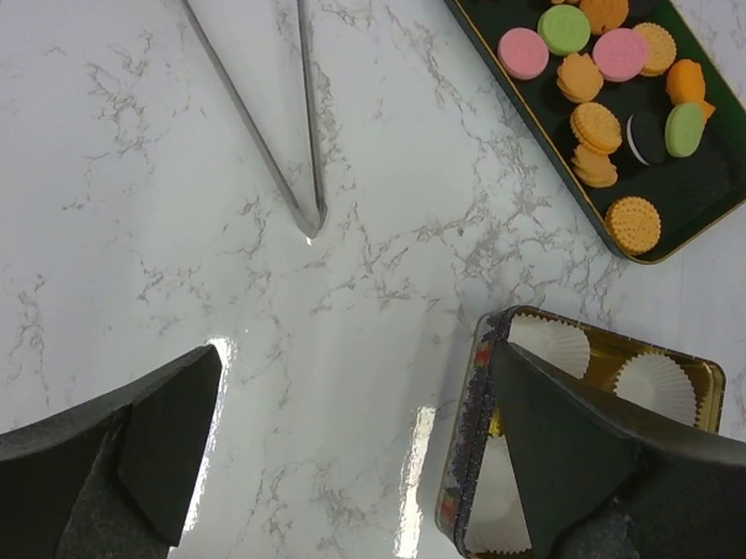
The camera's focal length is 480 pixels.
Prompt: If the image were rotated 180 degrees, which side would the green cookie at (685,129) be on, left or right?
Response: left

Prompt: Of the right or left border of the picture, which does the green cookie sit nearer to?
Response: right

